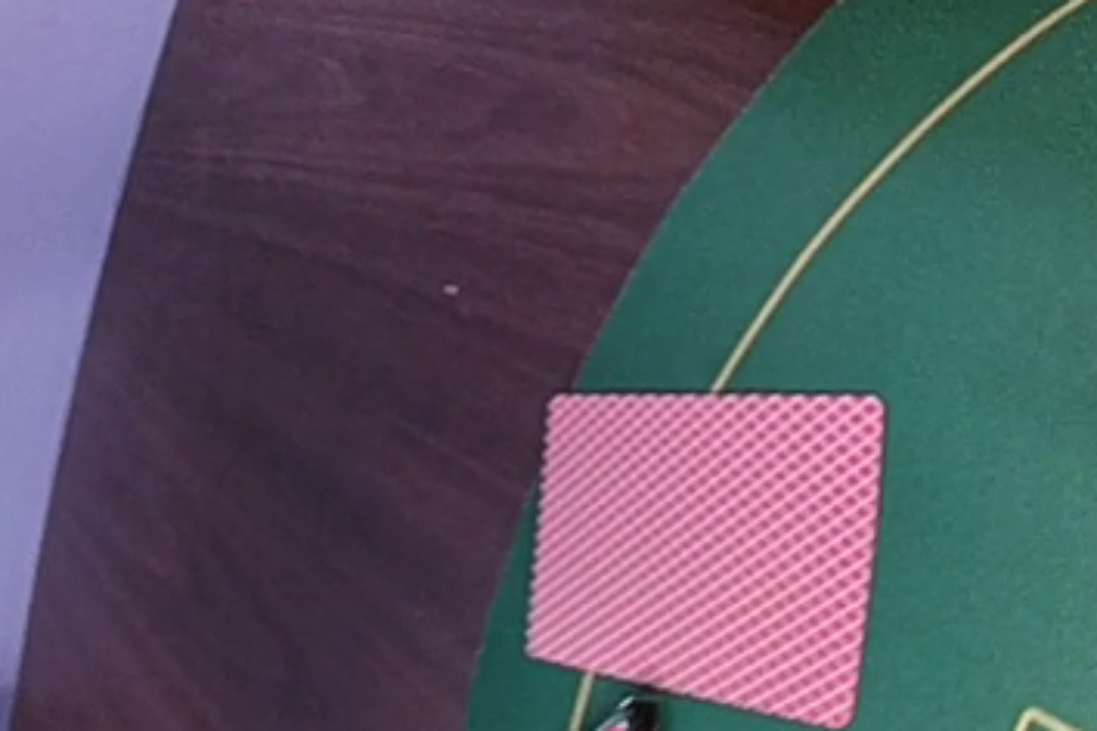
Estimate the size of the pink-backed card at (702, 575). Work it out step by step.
True size ≈ 6.4 cm
Edge pixels: (691, 695), (720, 393)
Size in pixels = √((720 − 691)² + (695 − 393)²) = 303 px
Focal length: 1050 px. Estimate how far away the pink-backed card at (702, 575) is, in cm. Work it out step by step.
Depth = focal length × true size / size in pixels = 1050 × 6.4 / 303 = 22.2 cm
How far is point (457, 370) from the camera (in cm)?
28.5
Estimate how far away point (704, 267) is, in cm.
21.8
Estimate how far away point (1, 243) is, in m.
0.515
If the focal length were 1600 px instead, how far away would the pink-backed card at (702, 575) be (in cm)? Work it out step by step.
Depth = focal length × true size / size in pixels = 1600 × 6.4 / 303 = 33.8 cm
